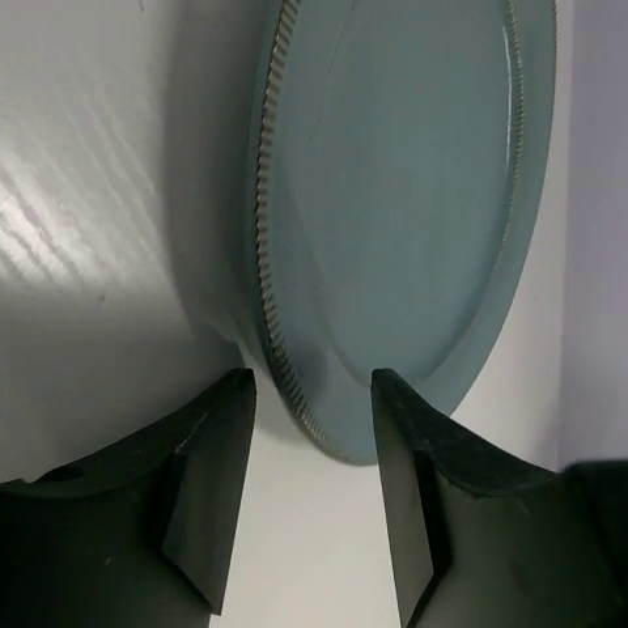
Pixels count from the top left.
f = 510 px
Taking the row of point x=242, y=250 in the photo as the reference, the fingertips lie below it.
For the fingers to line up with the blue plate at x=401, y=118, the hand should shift 3.0 centimeters to the right.
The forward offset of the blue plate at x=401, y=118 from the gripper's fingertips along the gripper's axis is 7.7 centimeters.
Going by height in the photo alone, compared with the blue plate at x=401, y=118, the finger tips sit lower.
